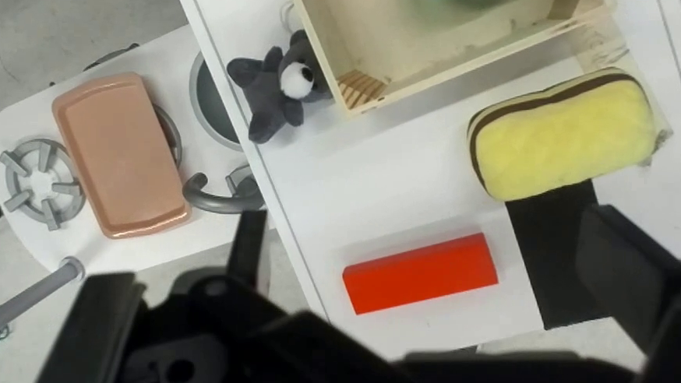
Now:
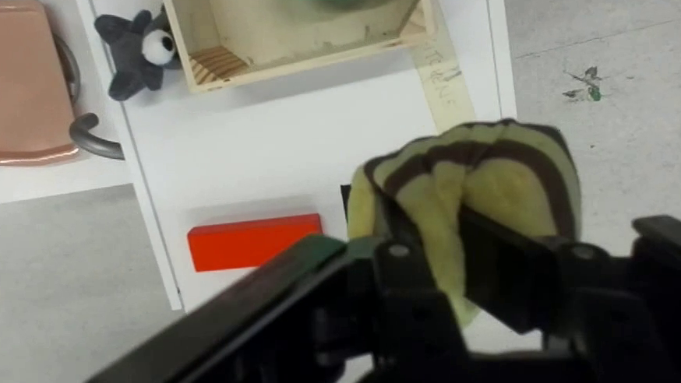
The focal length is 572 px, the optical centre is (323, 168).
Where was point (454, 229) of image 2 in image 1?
moved
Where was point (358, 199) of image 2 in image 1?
moved
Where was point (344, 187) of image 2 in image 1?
[508, 203]
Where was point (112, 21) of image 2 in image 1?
[245, 63]
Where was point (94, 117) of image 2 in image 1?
[203, 176]
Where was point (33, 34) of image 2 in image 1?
[134, 107]
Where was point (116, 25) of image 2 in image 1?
[249, 66]
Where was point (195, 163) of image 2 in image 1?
[340, 198]
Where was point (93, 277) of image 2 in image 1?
hidden
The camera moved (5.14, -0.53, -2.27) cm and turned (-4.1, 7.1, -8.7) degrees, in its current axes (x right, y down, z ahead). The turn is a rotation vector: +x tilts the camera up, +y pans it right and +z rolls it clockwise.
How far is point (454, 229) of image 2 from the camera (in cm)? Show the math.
Match in image 1: it moved, so can't triangulate
Depth by eye ≈ 14.7 cm
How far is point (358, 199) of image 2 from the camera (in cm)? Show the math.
Match in image 1: it moved, so can't triangulate
Depth by eye ≈ 15.8 cm
